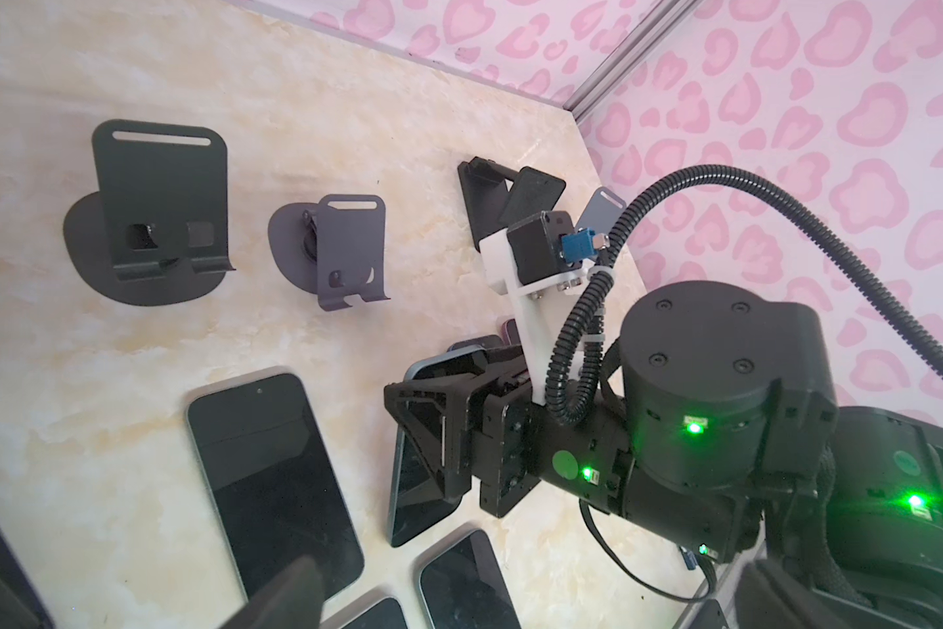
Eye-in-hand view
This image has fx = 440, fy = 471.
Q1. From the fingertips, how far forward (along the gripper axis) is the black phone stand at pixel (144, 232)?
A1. 19.0 centimetres

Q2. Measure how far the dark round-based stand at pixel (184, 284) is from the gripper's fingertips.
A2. 32.8 centimetres

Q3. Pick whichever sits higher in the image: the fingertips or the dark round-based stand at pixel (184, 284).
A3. the dark round-based stand at pixel (184, 284)

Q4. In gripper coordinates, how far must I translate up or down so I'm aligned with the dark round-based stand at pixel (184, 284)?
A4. 2.1 centimetres down

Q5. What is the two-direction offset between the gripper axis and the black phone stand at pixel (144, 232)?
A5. 21.6 centimetres to the left, then 2.3 centimetres up

